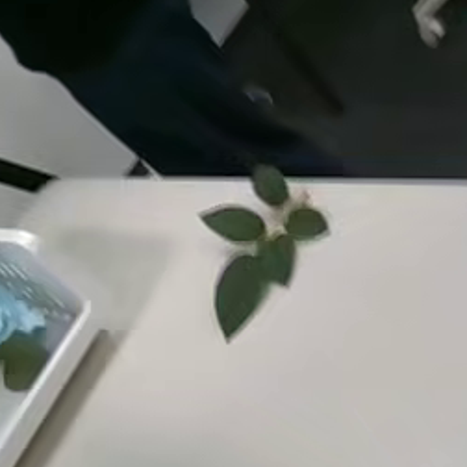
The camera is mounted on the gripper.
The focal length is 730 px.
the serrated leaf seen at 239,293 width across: 4.0 cm
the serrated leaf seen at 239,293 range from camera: 58.0 cm
